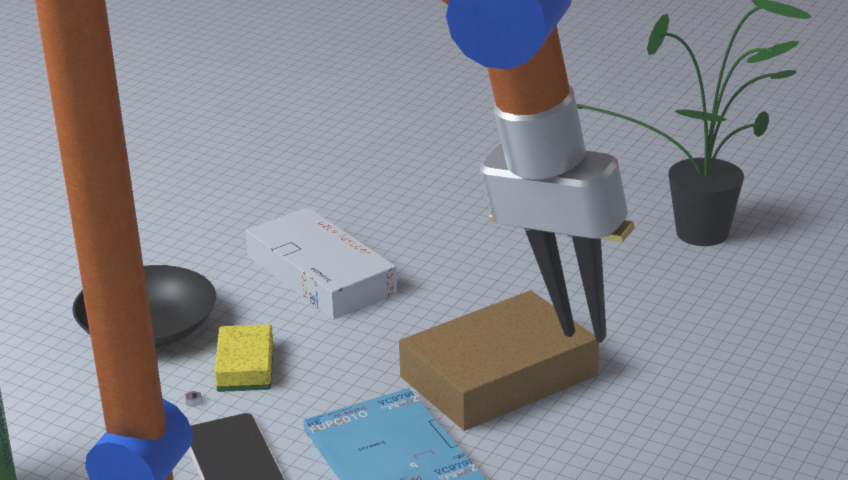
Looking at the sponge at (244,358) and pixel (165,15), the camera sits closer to the sponge at (244,358).
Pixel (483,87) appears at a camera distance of 2.44 m.
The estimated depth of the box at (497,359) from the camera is 1.76 m.
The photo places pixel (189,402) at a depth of 1.78 m.
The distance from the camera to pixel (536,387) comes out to 1.76 m.
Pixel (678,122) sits 2.33 m from the camera.
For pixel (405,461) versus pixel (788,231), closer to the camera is pixel (405,461).
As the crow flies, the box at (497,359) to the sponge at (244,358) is 0.27 m.
